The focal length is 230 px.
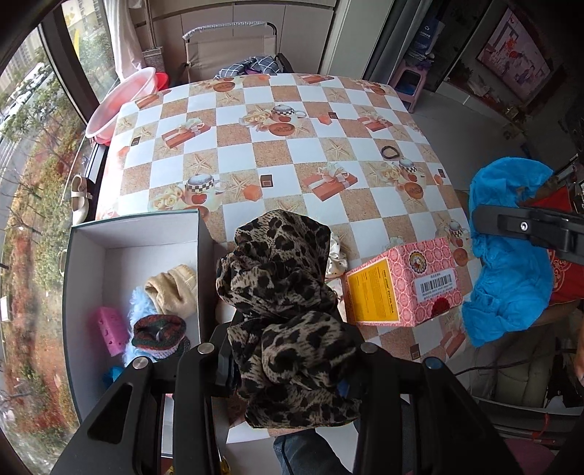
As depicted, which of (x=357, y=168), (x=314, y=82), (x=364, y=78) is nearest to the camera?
(x=357, y=168)

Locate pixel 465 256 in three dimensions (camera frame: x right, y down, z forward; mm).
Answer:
(388, 16, 372)

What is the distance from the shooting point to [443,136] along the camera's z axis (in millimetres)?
1336

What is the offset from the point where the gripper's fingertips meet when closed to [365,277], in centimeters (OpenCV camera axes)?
(9.4, -0.2, 12.4)

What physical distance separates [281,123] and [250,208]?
0.679 feet

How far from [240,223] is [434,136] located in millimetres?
1784

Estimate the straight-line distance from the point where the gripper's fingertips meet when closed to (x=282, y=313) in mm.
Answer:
45

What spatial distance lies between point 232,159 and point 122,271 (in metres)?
0.27

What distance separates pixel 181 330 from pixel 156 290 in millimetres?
68

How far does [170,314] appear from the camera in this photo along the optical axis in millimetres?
232

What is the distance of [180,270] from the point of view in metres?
0.27

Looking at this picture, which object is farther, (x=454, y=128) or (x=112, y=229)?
(x=454, y=128)

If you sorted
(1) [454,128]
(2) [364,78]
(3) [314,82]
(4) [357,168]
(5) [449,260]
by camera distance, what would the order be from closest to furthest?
(5) [449,260] → (4) [357,168] → (3) [314,82] → (2) [364,78] → (1) [454,128]

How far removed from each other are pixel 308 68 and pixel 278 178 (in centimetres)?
137.7

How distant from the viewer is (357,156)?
404 millimetres

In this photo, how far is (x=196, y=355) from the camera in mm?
73

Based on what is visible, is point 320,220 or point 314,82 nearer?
point 320,220

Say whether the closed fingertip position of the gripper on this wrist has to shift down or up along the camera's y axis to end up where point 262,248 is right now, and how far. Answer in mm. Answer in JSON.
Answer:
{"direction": "up", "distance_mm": 35}

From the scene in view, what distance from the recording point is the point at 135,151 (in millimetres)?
348

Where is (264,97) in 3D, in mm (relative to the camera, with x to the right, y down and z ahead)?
(-50, -347, 426)

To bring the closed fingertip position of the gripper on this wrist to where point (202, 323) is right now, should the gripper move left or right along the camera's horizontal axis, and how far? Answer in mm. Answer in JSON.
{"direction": "left", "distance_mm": 83}

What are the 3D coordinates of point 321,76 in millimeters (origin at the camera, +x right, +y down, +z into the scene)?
(93, -463, 466)

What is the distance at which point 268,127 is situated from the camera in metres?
0.40

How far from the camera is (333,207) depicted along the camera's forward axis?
0.36 metres

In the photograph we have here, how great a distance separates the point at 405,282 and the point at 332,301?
0.392 ft

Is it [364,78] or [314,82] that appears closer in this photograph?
[314,82]

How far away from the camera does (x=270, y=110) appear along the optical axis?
1.366 ft
